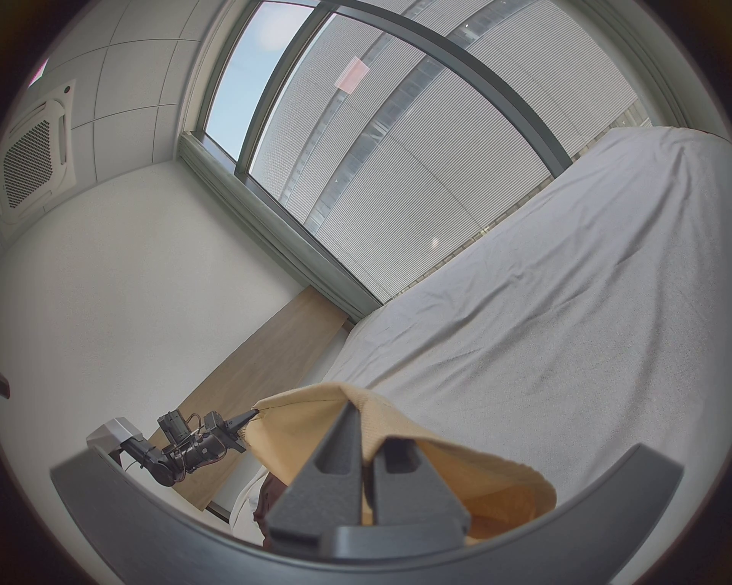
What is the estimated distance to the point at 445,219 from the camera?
1.02 metres

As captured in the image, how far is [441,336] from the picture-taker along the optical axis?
537 millimetres

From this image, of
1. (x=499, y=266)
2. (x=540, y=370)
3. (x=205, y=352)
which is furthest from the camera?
(x=205, y=352)

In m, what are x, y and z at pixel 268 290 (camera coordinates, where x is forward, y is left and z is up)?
(1.356, 0.706, 0.019)

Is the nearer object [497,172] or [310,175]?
[497,172]

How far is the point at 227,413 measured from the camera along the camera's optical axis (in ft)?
2.48

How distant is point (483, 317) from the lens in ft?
1.46

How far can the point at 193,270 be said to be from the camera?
1.06 m

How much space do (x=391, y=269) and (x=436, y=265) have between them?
29.8cm

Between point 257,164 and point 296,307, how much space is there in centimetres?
122.4

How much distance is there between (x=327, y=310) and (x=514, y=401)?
1.33 meters

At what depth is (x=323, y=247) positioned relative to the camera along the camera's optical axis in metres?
1.46

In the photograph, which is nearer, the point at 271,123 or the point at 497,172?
the point at 497,172

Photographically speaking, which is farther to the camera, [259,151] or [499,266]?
[259,151]

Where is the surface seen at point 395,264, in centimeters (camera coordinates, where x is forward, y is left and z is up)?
(129.1, -19.8, 18.3)

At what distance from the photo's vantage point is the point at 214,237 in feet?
4.18

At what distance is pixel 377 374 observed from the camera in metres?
0.65

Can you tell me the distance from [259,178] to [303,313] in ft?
3.92

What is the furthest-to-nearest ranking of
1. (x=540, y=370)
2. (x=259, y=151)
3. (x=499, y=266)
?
(x=259, y=151) > (x=499, y=266) > (x=540, y=370)

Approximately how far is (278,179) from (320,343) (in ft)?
4.15

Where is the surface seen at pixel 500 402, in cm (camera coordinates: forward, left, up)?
(25.2, -21.4, -17.5)

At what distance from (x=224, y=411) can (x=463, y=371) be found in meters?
1.06

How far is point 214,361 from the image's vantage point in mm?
897
